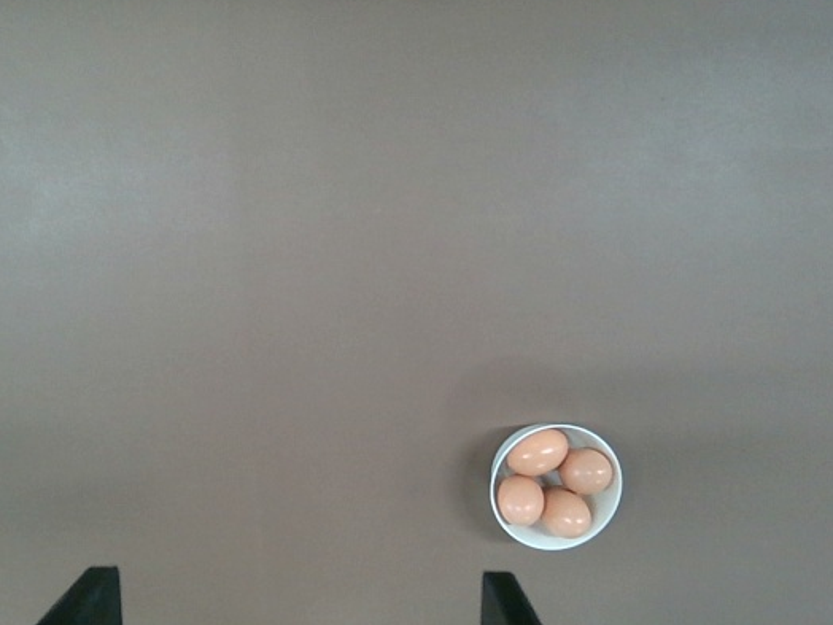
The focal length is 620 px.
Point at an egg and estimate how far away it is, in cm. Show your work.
Pixel: (519, 493)
Edge pixels: (519, 476), (519, 524)
Apparent size = 524 − 476 = 48 px
Physical size ≈ 4.2 cm
Distance = focal length × physical size / apparent size = 620 × 4.2 / 48 = 54.2 cm
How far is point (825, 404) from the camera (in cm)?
58.3
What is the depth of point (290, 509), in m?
0.60
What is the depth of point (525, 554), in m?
0.61
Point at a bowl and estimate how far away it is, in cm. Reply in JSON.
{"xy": [603, 504], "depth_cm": 57.0}
